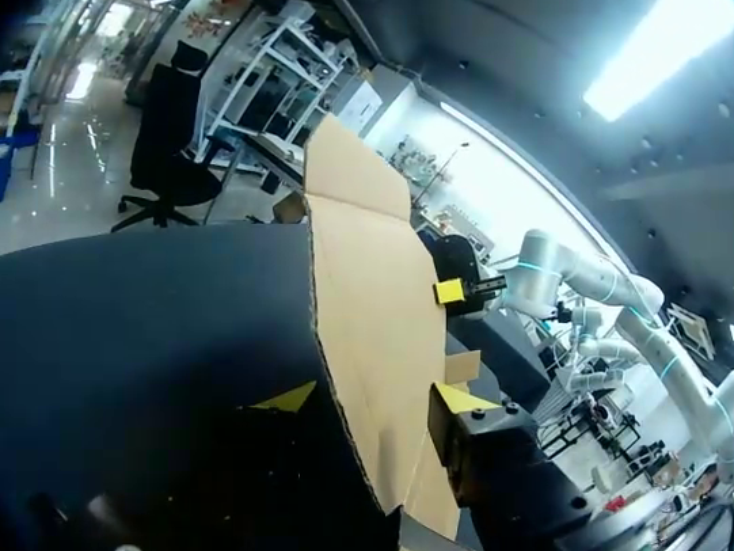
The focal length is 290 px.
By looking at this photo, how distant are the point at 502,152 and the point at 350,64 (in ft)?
9.406

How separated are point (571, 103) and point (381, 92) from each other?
2.899 meters

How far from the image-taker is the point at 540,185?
405.1 cm

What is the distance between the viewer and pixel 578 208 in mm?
3601

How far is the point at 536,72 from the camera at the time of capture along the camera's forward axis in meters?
2.379

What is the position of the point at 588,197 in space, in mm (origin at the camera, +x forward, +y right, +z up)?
(3467, 3547, 1306)

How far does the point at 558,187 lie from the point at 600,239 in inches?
47.62

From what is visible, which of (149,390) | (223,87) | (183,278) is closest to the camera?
(149,390)

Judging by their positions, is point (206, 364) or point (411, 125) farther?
point (411, 125)

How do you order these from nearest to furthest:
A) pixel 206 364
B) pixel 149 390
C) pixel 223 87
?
pixel 149 390 → pixel 206 364 → pixel 223 87

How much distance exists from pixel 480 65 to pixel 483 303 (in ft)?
14.510

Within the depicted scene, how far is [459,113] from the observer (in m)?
3.901

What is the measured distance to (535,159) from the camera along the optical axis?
3631 millimetres

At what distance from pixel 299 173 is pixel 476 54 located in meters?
3.570

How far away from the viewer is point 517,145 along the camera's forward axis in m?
3.667

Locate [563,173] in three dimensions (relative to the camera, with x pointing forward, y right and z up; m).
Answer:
(3.532, 3.093, 1.665)

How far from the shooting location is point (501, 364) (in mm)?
1129

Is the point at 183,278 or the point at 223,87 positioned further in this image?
the point at 223,87

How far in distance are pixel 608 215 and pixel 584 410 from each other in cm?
362.3

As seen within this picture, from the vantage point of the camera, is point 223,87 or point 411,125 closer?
point 223,87

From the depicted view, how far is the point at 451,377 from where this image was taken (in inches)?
11.24

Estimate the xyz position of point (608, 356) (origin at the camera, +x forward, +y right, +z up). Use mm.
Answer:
(1024, 1230, -401)

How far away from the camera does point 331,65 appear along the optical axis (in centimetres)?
264.8
